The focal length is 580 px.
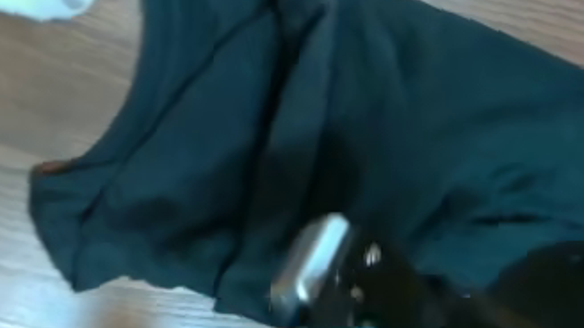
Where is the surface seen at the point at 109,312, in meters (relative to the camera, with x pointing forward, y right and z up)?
(0.401, -0.128, -0.103)

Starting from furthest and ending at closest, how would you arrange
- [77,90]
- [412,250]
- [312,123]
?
[412,250]
[312,123]
[77,90]

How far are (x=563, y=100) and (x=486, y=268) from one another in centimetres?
13.2

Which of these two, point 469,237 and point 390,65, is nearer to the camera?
point 390,65

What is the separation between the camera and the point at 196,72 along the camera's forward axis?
370mm

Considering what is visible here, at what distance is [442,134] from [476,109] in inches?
1.17

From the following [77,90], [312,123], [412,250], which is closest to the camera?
[77,90]

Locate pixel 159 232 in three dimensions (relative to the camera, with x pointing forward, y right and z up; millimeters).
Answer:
(384, -89, -45)

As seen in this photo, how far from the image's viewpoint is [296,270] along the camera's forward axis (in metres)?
0.241

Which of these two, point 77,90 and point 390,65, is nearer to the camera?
point 77,90

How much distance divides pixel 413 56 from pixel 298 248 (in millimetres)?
200

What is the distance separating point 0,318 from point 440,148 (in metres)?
0.326

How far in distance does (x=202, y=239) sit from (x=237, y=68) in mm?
117

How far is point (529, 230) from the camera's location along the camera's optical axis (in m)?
0.450

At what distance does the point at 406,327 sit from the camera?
0.256 metres

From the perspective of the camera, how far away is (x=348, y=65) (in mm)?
391

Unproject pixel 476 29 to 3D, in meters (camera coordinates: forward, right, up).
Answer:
(0.407, 0.125, 0.093)

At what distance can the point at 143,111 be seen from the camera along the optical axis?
0.367 meters

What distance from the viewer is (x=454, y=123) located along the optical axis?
0.420 meters

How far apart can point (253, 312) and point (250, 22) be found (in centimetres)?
20.2

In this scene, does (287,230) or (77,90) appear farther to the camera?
(287,230)

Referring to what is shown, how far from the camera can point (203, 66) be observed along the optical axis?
370 millimetres

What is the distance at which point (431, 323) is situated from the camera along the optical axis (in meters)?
0.268
